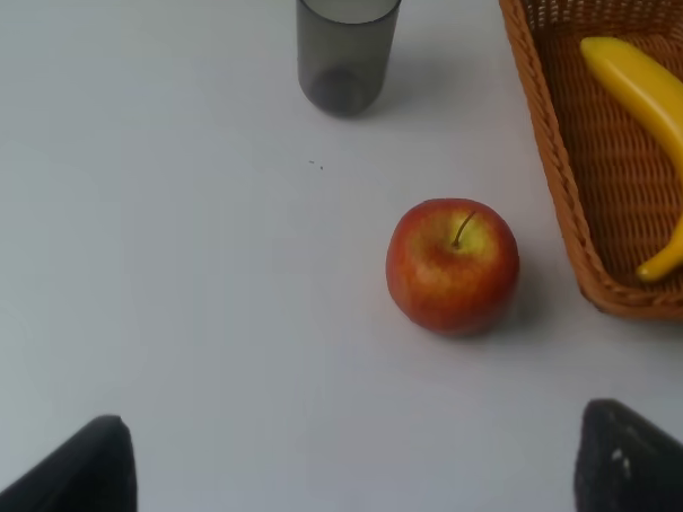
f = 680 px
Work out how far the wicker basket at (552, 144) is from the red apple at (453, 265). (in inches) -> That's roughly 4.5 in.
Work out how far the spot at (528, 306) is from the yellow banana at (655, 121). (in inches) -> That's roughly 6.3 in.
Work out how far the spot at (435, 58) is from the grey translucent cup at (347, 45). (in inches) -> That's roughly 4.9 in.
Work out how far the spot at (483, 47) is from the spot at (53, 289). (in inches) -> That's roughly 14.3 in.
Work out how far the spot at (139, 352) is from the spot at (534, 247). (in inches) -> That's roughly 10.4 in.
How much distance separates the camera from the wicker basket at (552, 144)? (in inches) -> Somewhere near 17.0 in.
